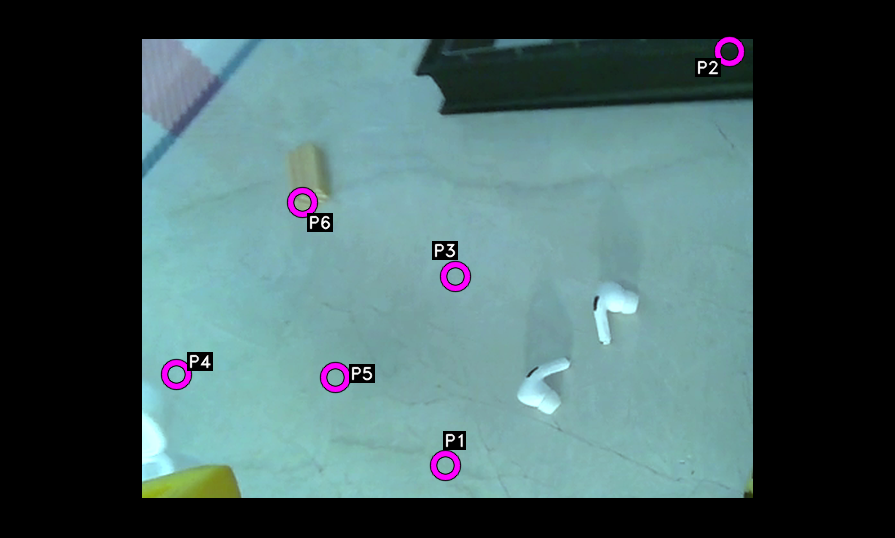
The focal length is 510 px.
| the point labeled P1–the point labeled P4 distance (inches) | 9.8 |
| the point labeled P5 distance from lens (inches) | 13.0 |
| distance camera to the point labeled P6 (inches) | 16.3 |
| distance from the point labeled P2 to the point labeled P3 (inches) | 7.9 |
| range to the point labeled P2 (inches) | 10.6 |
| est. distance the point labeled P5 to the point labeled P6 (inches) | 6.1 |
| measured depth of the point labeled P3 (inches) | 12.8 |
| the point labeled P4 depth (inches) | 15.8 |
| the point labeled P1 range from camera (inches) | 10.6 |
